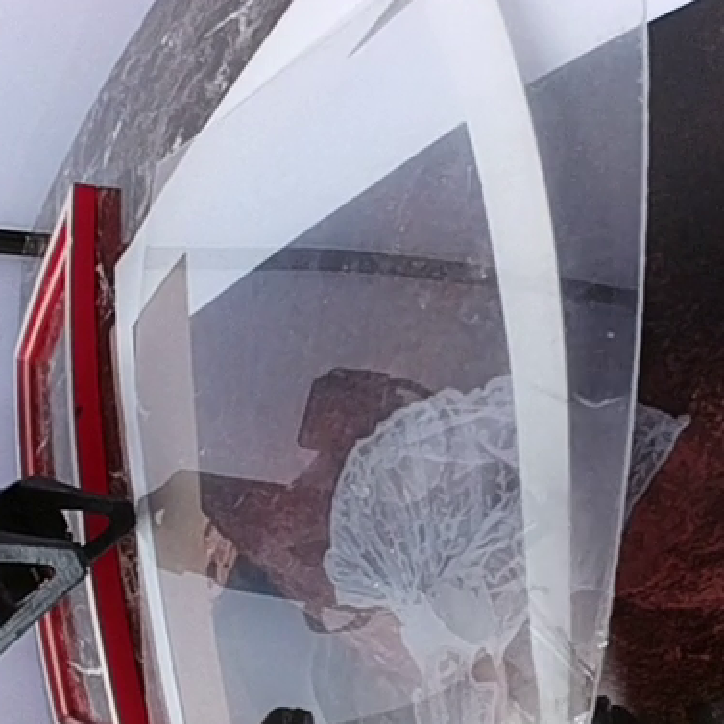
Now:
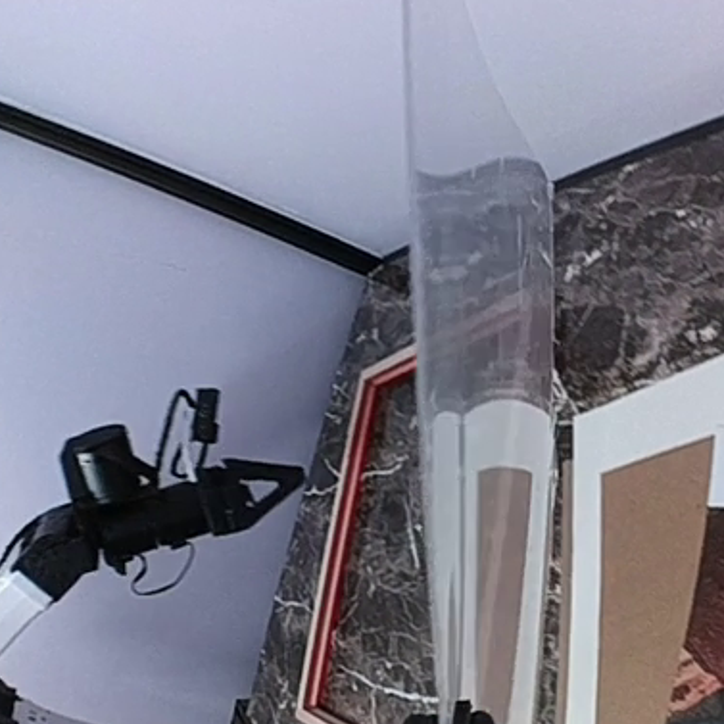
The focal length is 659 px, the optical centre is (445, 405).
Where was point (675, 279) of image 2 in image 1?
[158, 108]
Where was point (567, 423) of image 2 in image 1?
[107, 313]
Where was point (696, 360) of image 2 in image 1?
[169, 174]
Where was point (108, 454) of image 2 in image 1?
out of view
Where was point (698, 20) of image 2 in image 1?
out of view
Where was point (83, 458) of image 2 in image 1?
out of view
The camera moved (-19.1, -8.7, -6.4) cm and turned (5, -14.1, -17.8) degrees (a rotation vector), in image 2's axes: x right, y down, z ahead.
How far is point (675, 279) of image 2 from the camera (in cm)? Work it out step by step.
Same point in image 1: (158, 108)
Lens distortion: too large to triangulate
Depth ≈ 44.8 cm
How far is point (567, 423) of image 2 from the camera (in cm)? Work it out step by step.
Same point in image 1: (107, 313)
Lens distortion: too large to triangulate
Depth ≈ 50.0 cm
